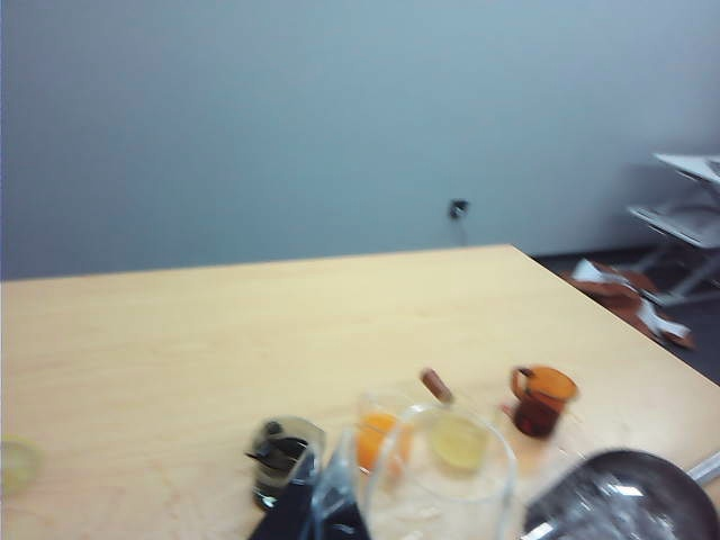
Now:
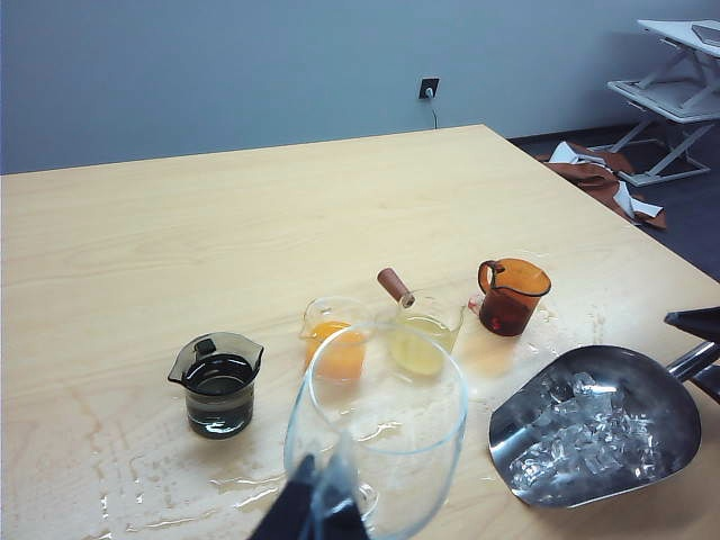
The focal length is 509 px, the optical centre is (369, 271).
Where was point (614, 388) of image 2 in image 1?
[638, 490]
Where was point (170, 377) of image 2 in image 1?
[246, 452]
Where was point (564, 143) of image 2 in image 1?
[586, 261]
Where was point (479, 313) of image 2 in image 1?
[511, 414]
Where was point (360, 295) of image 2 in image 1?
[404, 391]
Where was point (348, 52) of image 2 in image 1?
[384, 175]
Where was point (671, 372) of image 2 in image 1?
[693, 478]
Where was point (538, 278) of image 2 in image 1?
[566, 386]
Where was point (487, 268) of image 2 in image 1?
[519, 374]
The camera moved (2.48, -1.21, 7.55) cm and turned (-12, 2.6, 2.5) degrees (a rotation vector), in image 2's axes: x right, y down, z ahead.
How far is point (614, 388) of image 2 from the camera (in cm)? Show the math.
In image 1: (638, 490)
Lens distortion: small
Without the rotation = (638, 490) rotated by (12, -2.6, -2.5) degrees = (600, 359)
Parallax in y = 359 - 388 = -29 px
Pixels from centre = 359 - 271 = 88 px
Depth = (focal length × move down - pixels from centre × move ahead) / parallax = (509 × (-1.21) - 88 × 7.55) / (-29) = (-615.89 - 664.4) / (-29) = -1280.29 / (-29) = 44.1 cm
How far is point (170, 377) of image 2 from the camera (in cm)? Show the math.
In image 1: (246, 452)
Lens distortion: small
Without the rotation = (246, 452) rotated by (12, -2.6, -2.5) degrees = (234, 345)
Parallax in x = 234 - 170 = 64 px
Pixels from centre = 234 - 369 = -135 px
Depth = (focal length × move right - pixels from centre × move ahead) / parallax = (509 × 2.48 - (-135) × 7.55) / 64 = (1262.32 - (-1019.25)) / 64 = 2281.57 / 64 = 35.6 cm
